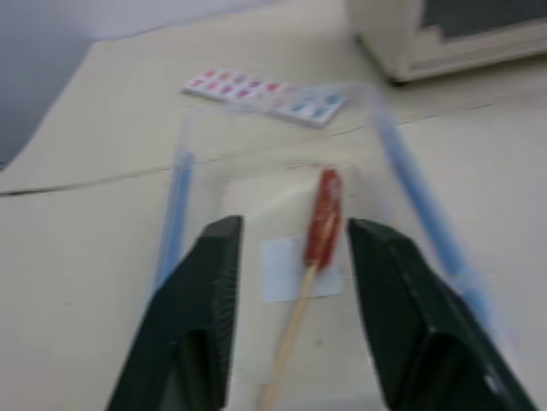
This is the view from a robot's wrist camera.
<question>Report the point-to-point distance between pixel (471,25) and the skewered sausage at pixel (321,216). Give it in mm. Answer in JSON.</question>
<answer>{"estimate_mm": 195}</answer>
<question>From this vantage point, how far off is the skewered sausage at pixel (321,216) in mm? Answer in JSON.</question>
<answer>{"estimate_mm": 235}</answer>
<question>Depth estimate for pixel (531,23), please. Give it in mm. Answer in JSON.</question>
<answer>{"estimate_mm": 264}</answer>
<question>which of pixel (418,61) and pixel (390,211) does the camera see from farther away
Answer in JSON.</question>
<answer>{"estimate": "pixel (418,61)"}</answer>
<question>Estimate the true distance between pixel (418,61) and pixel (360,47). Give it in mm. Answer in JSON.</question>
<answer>{"estimate_mm": 139}</answer>
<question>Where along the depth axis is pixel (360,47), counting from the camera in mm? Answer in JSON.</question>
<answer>{"estimate_mm": 400}</answer>
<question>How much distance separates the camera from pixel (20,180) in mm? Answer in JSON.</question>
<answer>{"estimate_mm": 343}</answer>
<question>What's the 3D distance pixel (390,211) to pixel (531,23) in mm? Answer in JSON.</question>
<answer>{"estimate_mm": 197}</answer>
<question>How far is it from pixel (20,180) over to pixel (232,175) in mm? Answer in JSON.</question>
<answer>{"estimate_mm": 228}</answer>
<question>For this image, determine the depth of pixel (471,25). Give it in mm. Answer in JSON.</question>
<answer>{"estimate_mm": 261}</answer>
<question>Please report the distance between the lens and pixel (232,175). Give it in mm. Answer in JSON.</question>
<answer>{"estimate_mm": 291}</answer>
